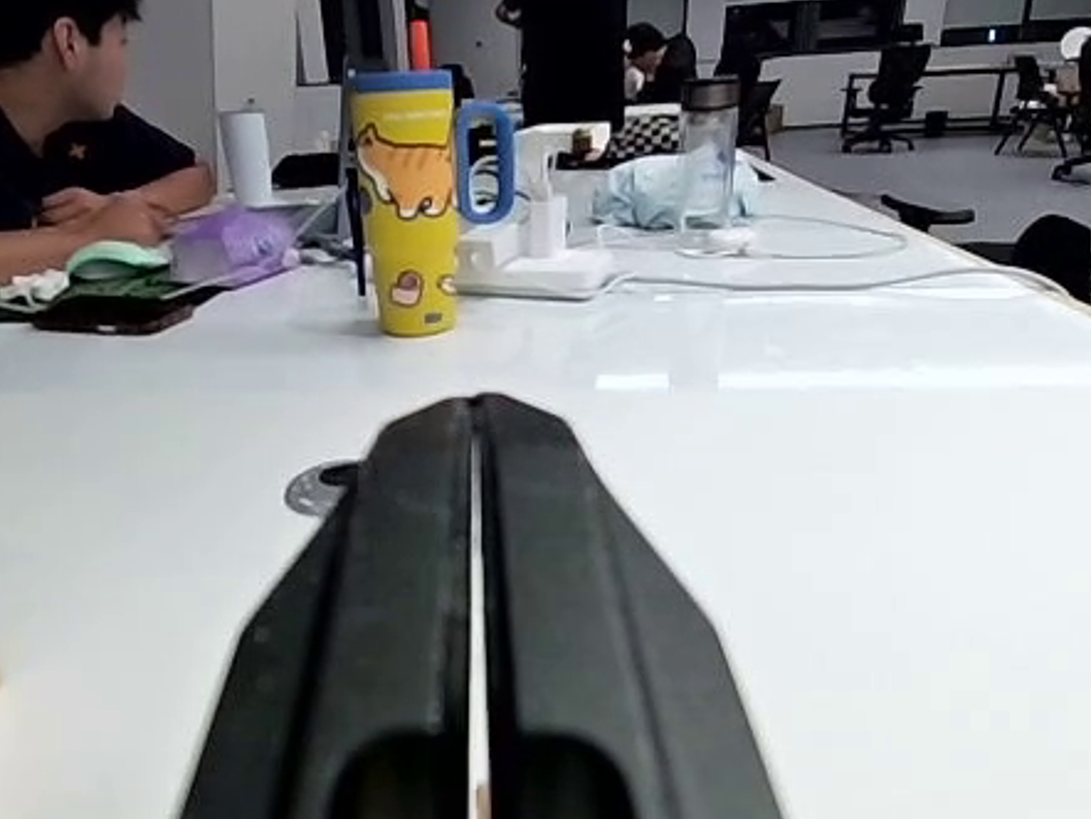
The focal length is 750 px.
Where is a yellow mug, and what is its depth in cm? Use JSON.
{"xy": [406, 203], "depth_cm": 59.7}
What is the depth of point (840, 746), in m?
0.23
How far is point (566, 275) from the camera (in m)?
0.71
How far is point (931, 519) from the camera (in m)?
0.34
